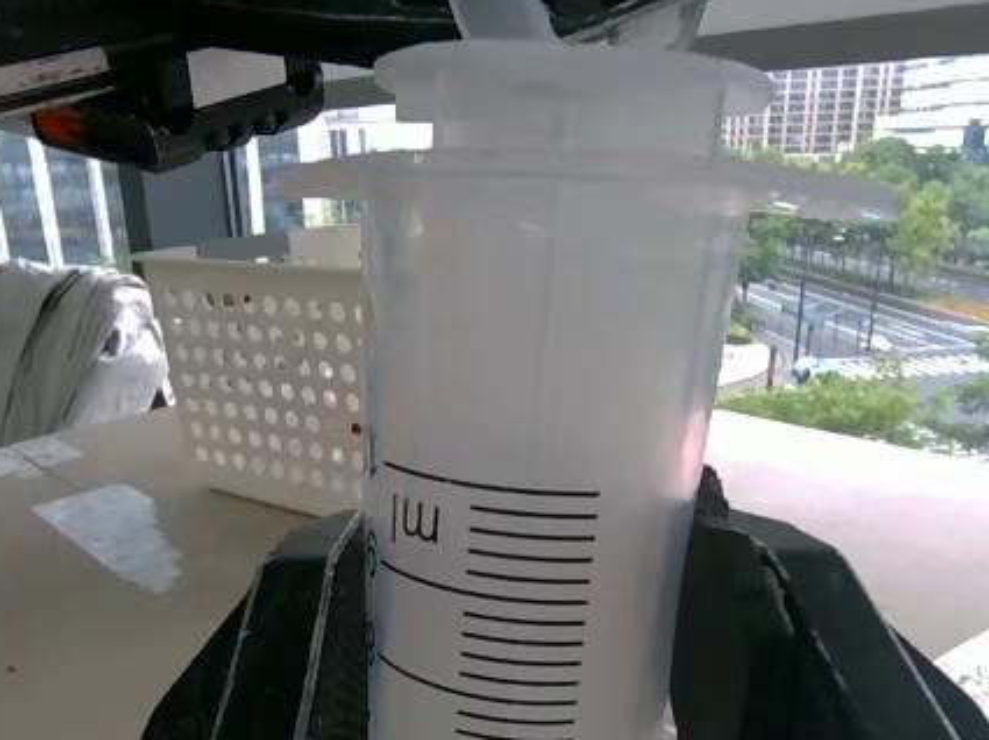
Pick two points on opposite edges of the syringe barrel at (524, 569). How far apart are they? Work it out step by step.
Actual span ≈ 3.1 cm
Edge pixels: (371, 547), (677, 591)
Span in the image = √((677 − 371)² + (591 − 547)²) = 309 px
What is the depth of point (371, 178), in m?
0.09
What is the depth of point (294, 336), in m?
0.42
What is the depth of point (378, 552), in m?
0.09
